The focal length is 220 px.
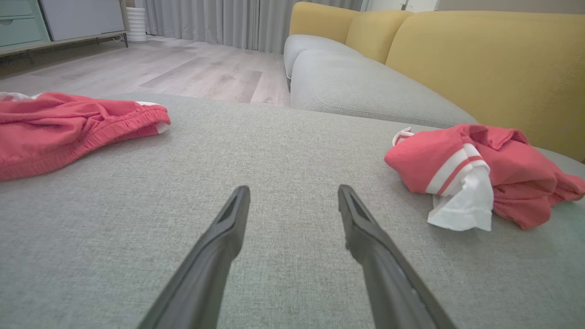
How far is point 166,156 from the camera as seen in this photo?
0.224m

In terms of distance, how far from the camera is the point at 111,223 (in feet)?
0.519

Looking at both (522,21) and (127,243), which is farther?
(522,21)

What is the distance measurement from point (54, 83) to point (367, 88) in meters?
1.790

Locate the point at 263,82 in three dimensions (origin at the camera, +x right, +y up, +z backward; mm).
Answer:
(-243, 783, -1884)

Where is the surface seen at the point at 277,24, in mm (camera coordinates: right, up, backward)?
(-217, 2095, -3072)

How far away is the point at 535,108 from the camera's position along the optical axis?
583mm

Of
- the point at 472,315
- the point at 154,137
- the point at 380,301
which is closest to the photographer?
the point at 380,301

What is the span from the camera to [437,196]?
202mm

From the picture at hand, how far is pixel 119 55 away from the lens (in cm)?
194.9

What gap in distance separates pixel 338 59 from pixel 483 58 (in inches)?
21.74

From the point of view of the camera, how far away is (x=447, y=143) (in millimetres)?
175

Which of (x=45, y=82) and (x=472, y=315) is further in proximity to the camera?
(x=45, y=82)

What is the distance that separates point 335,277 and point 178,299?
0.118m

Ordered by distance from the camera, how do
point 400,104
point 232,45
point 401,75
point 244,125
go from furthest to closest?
point 232,45
point 401,75
point 400,104
point 244,125

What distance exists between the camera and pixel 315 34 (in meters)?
2.456

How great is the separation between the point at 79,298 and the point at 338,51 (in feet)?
4.980

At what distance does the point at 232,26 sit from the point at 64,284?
12.164 ft

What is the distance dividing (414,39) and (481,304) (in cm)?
141.3

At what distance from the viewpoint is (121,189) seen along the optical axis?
0.599ft

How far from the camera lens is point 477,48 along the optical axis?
769mm

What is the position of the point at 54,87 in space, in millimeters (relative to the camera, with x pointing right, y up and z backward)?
(-1380, 503, -1216)
